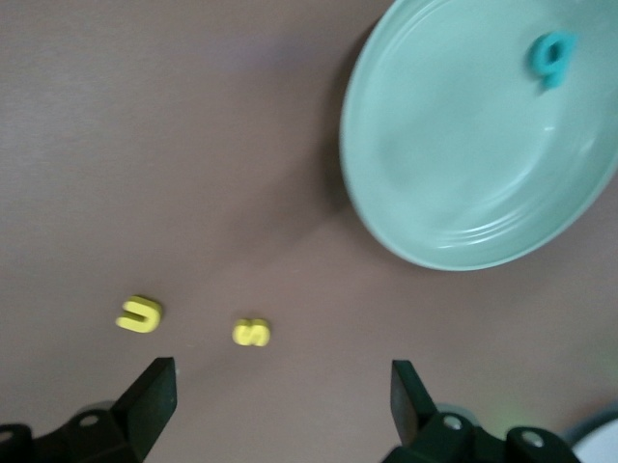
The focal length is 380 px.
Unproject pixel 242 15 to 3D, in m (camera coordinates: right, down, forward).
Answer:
(-0.038, -0.120, 0.204)

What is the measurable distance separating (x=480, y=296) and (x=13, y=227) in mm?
342

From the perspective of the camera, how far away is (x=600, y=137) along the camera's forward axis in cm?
25.3

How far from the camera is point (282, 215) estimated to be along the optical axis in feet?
0.836

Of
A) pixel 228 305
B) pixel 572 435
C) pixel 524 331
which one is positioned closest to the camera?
pixel 228 305

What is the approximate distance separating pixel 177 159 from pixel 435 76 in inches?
6.59

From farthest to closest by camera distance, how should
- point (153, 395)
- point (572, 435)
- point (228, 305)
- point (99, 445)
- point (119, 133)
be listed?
point (572, 435)
point (228, 305)
point (119, 133)
point (153, 395)
point (99, 445)

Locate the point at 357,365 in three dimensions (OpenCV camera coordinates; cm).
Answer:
(4.0, 11.4, 32.2)

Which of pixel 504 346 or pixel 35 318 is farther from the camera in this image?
pixel 504 346

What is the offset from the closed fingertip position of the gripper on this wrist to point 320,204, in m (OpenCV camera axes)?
(0.017, -0.080, 0.092)

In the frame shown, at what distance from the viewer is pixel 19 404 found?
0.280 meters

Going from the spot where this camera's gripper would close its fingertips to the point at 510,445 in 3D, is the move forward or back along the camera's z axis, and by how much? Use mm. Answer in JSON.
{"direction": "back", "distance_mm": 68}

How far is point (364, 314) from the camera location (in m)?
0.301

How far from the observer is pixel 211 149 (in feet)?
0.754

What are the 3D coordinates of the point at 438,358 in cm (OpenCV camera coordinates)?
(11.5, 11.3, 33.5)

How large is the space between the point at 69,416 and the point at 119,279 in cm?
13.4

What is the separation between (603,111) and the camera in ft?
0.813

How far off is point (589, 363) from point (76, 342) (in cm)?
46.5

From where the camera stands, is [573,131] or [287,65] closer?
[287,65]

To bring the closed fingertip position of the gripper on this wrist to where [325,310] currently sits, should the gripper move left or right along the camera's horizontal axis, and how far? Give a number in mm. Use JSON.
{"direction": "right", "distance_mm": 22}

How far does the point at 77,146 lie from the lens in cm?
21.6

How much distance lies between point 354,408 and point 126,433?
26.9cm

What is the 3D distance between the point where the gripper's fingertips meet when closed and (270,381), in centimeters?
16.4

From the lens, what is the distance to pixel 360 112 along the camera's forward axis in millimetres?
225

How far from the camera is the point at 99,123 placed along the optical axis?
0.701ft

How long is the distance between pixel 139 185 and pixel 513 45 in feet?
0.817
